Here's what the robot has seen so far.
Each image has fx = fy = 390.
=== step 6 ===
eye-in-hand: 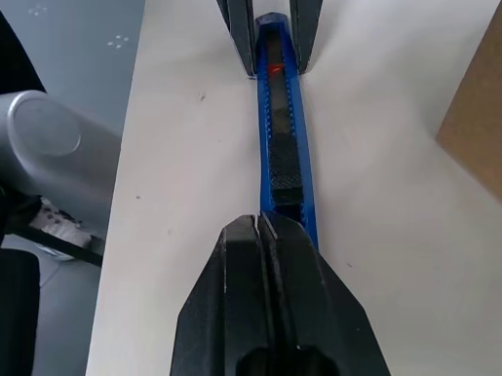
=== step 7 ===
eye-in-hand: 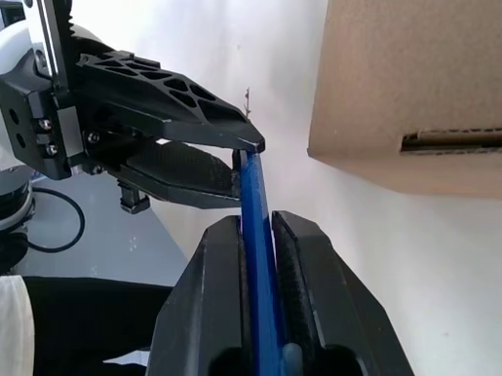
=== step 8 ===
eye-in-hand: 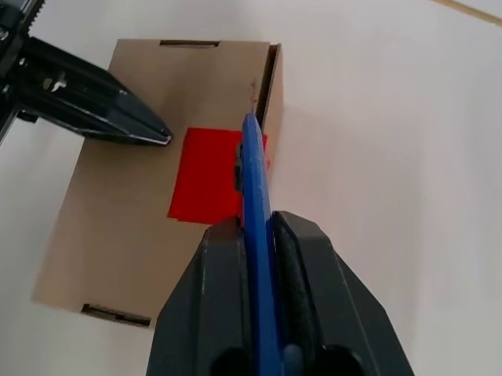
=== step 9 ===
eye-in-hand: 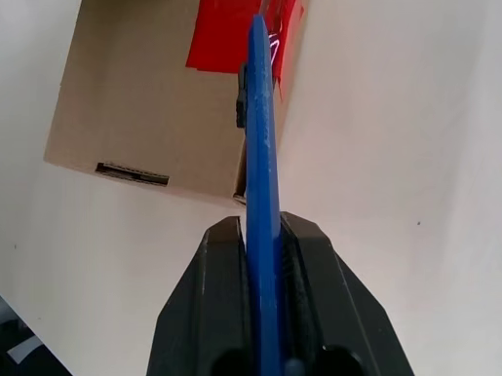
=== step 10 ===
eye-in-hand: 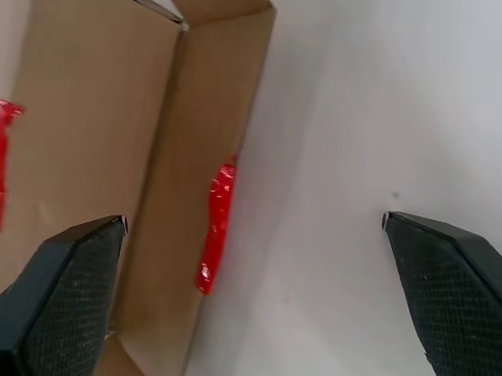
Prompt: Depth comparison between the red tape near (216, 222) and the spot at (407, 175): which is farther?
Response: the red tape near (216, 222)

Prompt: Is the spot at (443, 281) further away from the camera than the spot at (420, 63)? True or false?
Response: false

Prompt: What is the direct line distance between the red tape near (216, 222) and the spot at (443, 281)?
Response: 7.5 cm

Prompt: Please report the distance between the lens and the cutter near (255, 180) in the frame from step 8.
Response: 9.6 cm

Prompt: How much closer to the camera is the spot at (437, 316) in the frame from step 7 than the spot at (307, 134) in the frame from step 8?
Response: 10.2 cm

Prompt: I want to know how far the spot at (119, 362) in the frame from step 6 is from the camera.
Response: 10.3 cm

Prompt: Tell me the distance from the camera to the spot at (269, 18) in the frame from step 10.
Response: 11.8 cm

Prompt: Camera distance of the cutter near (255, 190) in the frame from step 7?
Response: 10.3 cm

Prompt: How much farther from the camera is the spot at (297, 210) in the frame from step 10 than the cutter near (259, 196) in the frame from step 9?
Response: 5.0 cm

